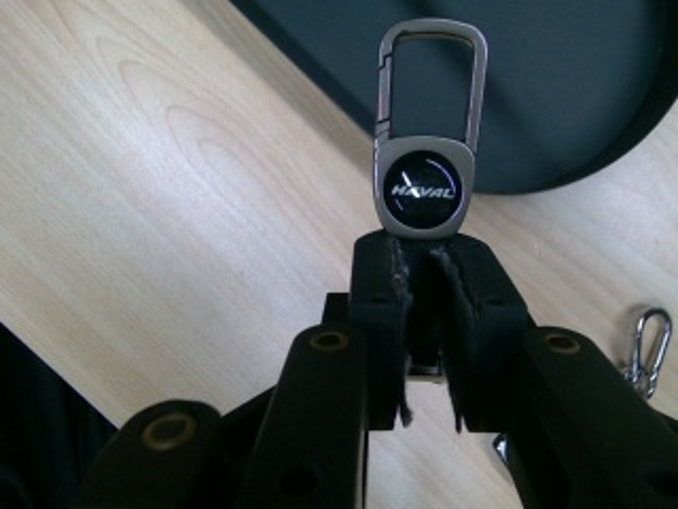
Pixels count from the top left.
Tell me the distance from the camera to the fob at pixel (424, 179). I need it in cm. 7.9
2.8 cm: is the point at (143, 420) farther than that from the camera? yes
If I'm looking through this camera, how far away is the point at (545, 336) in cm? 7.3
